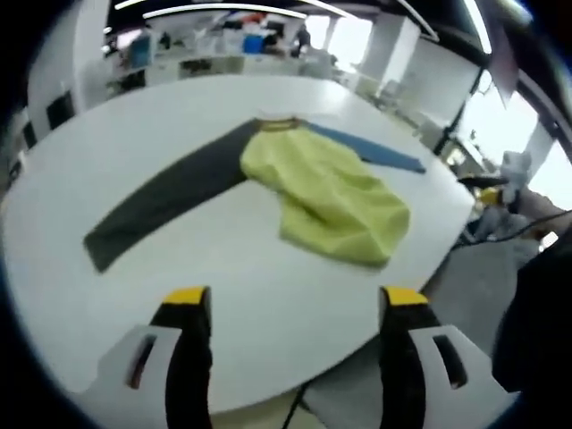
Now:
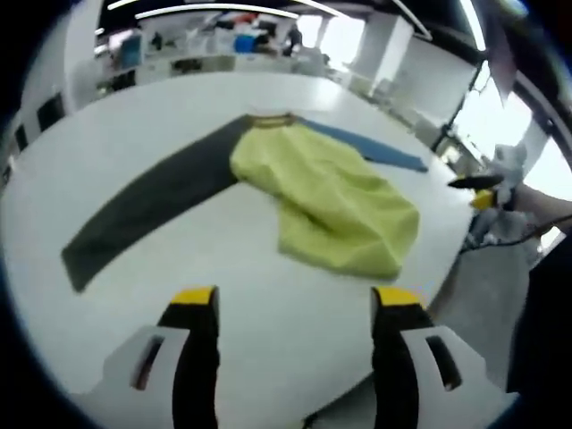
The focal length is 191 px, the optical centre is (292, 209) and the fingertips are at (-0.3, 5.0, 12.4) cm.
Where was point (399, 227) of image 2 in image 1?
[389, 222]
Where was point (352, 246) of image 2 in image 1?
[344, 236]
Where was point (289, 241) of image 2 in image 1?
[289, 231]
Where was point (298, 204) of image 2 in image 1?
[298, 199]
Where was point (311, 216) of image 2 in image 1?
[310, 210]
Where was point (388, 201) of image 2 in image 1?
[380, 199]
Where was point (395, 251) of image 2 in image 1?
[384, 243]
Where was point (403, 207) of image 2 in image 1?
[394, 205]
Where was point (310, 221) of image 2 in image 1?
[308, 214]
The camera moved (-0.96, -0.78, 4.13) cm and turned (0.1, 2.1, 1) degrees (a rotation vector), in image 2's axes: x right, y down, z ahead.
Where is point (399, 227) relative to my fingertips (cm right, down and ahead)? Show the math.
Same point in image 1: (389, 222)
Lens distortion: too large to triangulate
Depth ≈ 27.4 cm
Right of the camera ≈ 17.2 cm
Down from the camera ≈ 2.8 cm
Offset = (right, down, depth) - fingertips = (17.2, 2.8, 27.4) - (-0.3, 5.0, 12.4) = (17.5, -2.2, 15.0) cm
Is that point where the fingertips would close? no
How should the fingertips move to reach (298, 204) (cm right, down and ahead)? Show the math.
Same point in image 1: (298, 199)
Lens distortion: small
Without the rotation = (298, 199) rotated by (-0.1, -2.1, -1) degrees = (291, 199)
Disparity in x = 291 - 298 = -7 px, too small to triangulate
Depth ≈ 25.7 cm
Right of the camera ≈ 0.7 cm
Down from the camera ≈ -0.8 cm
Offset = (right, down, depth) - fingertips = (0.7, -0.8, 25.7) - (-0.3, 5.0, 12.4) = (1.0, -5.8, 13.3) cm
Is that point where the fingertips would close? no
